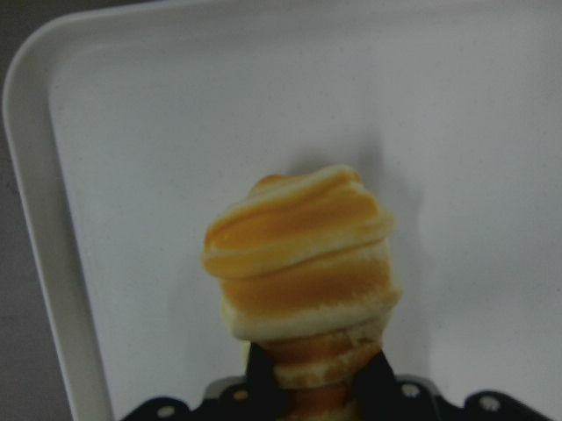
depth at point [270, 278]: 12.0 centimeters
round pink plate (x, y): not in the image
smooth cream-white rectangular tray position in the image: [157, 131]
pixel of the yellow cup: not found
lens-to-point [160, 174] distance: 15.7 centimeters
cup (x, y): not in this picture
